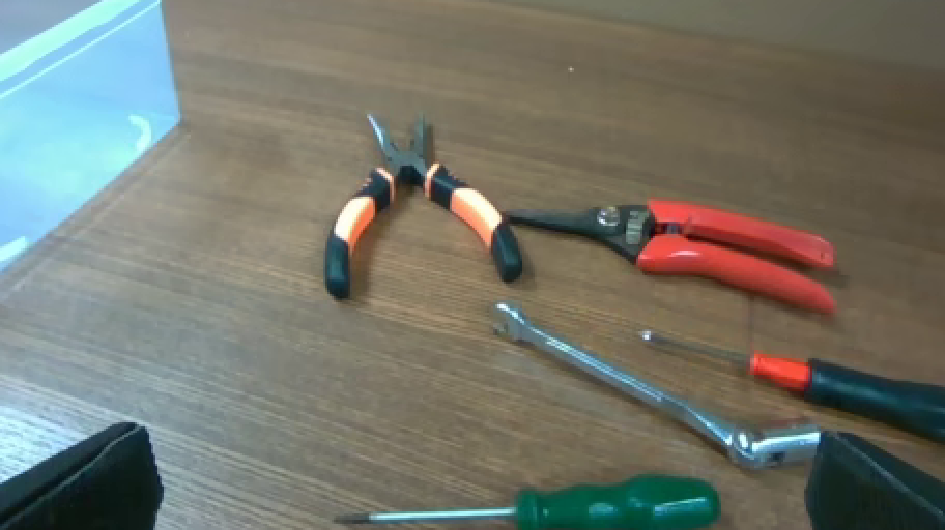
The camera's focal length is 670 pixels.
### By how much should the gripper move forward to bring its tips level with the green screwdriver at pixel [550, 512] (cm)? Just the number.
10.0

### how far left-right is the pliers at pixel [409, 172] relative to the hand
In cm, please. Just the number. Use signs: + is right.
-4.5

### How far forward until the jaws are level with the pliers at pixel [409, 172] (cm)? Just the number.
29.8

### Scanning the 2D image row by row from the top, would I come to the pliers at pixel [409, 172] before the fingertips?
yes

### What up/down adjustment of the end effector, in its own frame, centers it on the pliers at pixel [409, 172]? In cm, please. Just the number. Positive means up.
-7.1

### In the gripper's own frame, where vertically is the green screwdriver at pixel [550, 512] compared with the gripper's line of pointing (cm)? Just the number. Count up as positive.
-12.3

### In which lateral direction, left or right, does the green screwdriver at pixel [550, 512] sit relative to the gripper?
right

